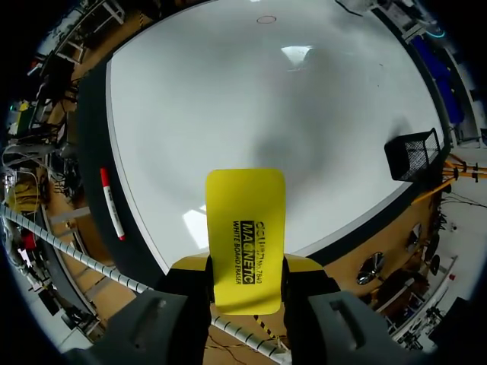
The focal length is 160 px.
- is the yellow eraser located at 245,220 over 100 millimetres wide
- no
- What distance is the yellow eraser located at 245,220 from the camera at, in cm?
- 9.0 centimetres
